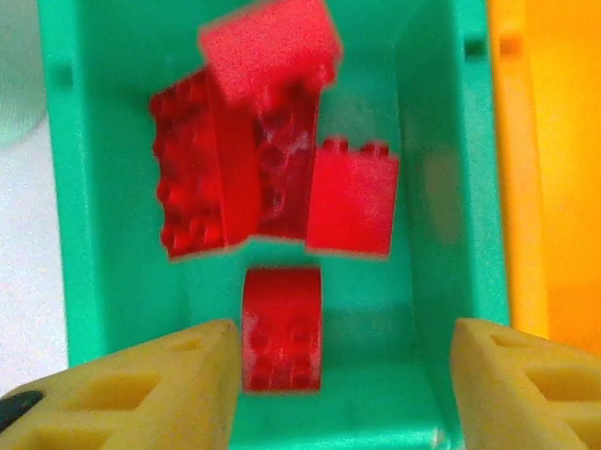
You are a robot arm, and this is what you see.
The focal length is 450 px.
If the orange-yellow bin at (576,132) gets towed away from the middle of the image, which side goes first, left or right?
Right

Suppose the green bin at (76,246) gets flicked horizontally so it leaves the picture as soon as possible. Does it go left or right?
Left

